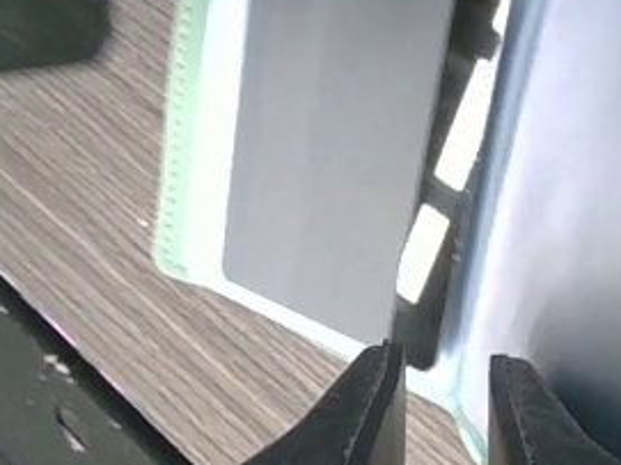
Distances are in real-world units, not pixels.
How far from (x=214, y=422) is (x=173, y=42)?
0.288 ft

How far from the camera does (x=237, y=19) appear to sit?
19.6cm

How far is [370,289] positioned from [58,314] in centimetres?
12.0

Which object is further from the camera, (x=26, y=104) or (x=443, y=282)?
(x=26, y=104)

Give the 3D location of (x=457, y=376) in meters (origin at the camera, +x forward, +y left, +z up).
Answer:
(0.170, -0.026, -0.025)

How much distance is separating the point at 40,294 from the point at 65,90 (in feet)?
0.189

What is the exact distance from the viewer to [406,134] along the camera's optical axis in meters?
0.171

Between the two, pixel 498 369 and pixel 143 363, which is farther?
pixel 143 363

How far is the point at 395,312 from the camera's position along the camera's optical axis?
7.06 inches

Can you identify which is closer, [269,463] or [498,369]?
[269,463]

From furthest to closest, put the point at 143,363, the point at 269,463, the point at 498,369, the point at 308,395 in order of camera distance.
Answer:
the point at 143,363, the point at 308,395, the point at 498,369, the point at 269,463

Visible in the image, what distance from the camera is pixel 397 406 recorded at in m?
0.137

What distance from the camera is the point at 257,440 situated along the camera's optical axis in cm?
22.8

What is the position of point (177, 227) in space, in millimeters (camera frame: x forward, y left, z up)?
(221, 28, 1)

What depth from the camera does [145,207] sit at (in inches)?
9.50

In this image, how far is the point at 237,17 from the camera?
7.69 inches

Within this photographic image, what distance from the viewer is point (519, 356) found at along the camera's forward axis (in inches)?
5.58

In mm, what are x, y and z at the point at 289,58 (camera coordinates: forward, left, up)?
(188, 3, 32)

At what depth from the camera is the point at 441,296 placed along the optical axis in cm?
17.1

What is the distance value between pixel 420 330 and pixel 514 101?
48mm

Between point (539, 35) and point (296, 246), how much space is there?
7.1 centimetres

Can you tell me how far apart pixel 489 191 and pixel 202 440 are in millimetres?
116

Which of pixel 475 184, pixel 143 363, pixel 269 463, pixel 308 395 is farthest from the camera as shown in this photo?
pixel 143 363
